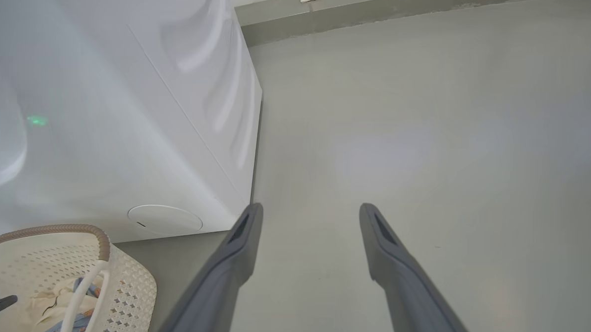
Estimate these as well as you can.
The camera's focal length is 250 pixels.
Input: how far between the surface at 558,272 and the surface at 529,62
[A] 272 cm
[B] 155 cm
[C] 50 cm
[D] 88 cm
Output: [C] 50 cm
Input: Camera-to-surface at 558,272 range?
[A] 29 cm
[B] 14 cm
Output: [A] 29 cm
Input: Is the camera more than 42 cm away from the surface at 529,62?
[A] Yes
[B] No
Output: [A] Yes
